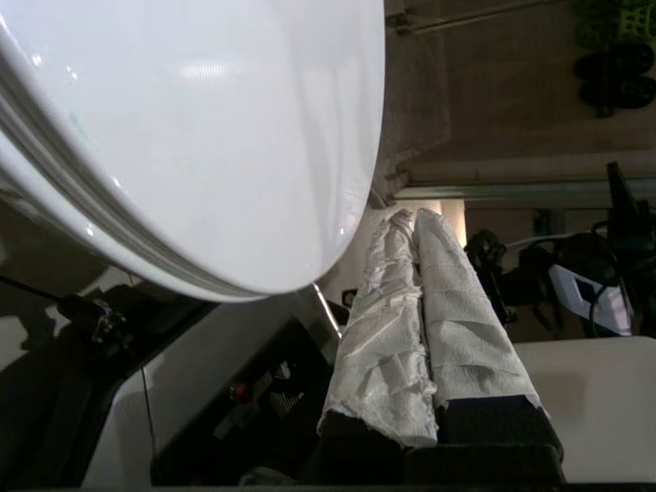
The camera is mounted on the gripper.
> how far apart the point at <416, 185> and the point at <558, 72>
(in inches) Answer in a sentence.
As the crow flies, the point at <416, 185> to the point at <558, 72> is 22.8 inches.
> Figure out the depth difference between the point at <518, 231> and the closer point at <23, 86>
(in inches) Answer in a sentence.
Depth-wise, the point at <518, 231> exceeds the point at <23, 86> by 38.8 inches.
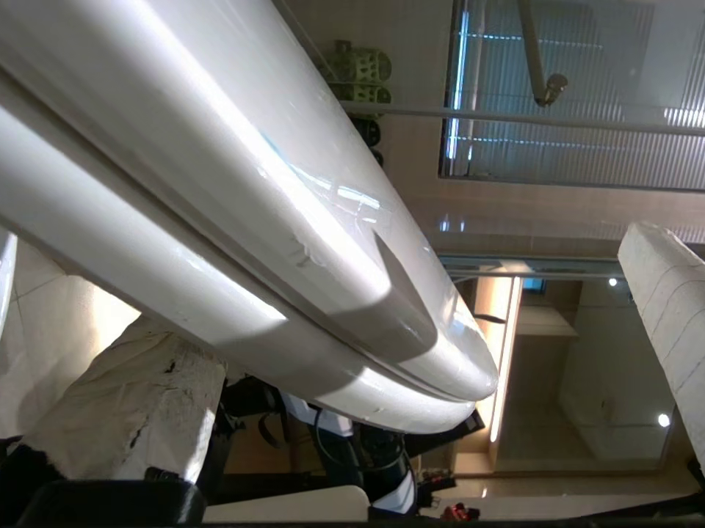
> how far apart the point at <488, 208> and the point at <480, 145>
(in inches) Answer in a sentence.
As the crow flies, the point at <488, 208> to the point at <480, 145> is 8.3 inches.
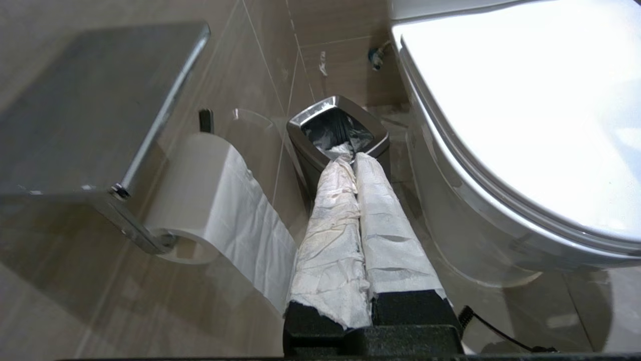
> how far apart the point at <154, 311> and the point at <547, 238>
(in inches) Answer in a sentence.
As the crow flies, the point at <154, 311> to the point at <547, 238> is 16.7 inches.
